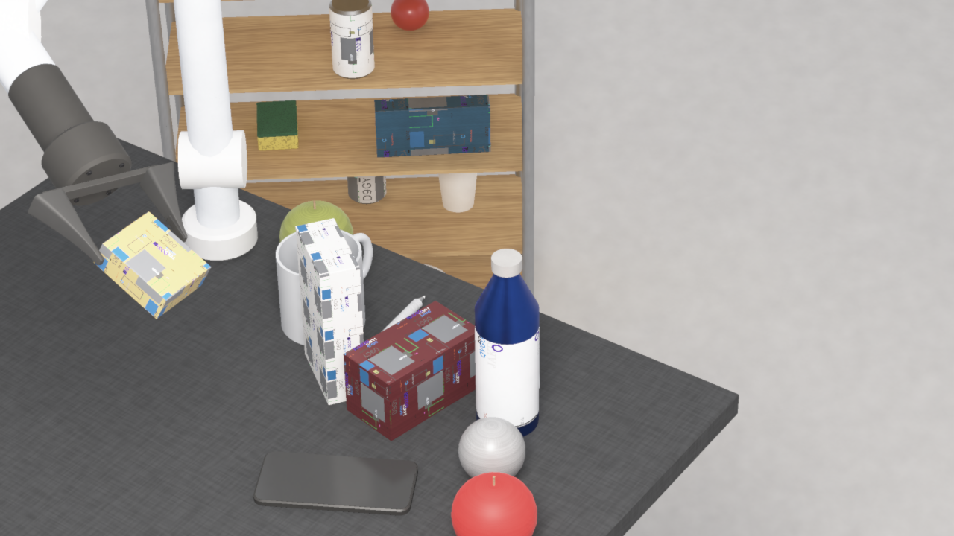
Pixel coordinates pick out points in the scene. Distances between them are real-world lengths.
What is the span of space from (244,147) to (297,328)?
234 millimetres

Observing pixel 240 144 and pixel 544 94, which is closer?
pixel 240 144

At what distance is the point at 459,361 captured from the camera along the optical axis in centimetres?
230.9

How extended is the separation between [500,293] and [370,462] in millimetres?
220

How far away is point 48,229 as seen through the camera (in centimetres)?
259.5

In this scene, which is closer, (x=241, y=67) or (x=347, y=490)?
(x=347, y=490)

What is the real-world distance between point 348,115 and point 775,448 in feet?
2.942

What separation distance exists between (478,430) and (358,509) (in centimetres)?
14.1

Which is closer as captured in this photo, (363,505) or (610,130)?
(363,505)

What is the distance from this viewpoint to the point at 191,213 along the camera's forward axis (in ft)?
8.388

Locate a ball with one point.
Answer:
(491, 447)

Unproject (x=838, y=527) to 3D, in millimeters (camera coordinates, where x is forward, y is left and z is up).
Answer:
(3433, -553, -397)

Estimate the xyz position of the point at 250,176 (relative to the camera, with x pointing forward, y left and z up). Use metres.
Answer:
(3.620, 0.364, 0.147)

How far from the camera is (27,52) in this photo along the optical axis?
2006mm

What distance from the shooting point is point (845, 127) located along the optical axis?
433.1 centimetres

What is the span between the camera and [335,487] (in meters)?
2.220

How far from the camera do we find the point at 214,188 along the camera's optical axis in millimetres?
2499

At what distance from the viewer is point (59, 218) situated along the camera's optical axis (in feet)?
6.307
